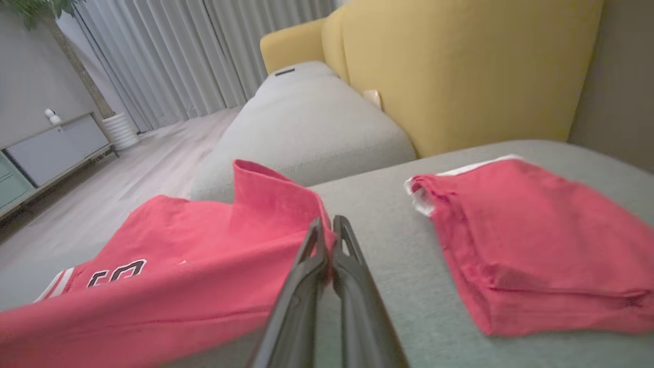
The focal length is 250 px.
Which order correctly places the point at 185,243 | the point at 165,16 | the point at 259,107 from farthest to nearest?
the point at 165,16, the point at 259,107, the point at 185,243

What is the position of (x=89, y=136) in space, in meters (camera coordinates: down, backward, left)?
(-0.649, -2.286, 2.241)

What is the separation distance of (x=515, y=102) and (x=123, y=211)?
1.83 meters

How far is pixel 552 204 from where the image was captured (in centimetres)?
19.2

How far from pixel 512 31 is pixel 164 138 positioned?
127.73 inches

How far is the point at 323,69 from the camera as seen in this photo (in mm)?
1635

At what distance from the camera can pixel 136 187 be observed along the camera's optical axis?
5.573 ft

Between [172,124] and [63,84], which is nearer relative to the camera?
[63,84]

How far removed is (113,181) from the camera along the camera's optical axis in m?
1.94

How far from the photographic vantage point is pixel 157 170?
189.6cm

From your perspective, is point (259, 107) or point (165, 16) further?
point (165, 16)

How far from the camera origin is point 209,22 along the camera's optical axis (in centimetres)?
293.7

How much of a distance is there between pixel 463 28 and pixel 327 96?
1.869 feet

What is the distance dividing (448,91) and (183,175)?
1.70m

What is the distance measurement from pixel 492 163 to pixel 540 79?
1.160ft

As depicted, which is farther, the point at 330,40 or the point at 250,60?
the point at 250,60

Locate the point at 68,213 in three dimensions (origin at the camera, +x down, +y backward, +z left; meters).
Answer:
(0.055, -1.611, 1.723)

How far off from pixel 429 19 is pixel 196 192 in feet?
1.94

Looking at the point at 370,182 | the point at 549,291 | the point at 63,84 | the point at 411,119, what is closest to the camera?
the point at 549,291

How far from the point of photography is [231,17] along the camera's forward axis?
2.95 m

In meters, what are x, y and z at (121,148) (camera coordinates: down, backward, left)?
(-0.649, -2.821, 2.353)

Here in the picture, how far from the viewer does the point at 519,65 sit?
1.407 ft

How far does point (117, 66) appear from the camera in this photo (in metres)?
3.06
